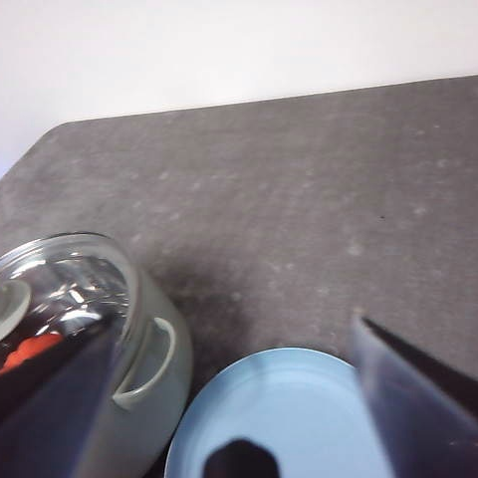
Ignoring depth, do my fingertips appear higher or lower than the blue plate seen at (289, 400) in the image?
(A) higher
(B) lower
(A)
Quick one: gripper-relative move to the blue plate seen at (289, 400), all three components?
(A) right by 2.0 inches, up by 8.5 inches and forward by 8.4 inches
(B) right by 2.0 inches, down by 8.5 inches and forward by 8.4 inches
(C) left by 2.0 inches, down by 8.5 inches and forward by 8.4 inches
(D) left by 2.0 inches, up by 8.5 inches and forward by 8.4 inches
(B)
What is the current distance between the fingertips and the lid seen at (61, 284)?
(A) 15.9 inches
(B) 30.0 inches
(A)
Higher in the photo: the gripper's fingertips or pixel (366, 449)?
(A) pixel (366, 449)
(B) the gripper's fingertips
(B)
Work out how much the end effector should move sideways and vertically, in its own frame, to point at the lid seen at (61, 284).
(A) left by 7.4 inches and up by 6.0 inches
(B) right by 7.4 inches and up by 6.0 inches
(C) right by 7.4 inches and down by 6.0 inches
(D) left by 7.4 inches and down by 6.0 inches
(D)
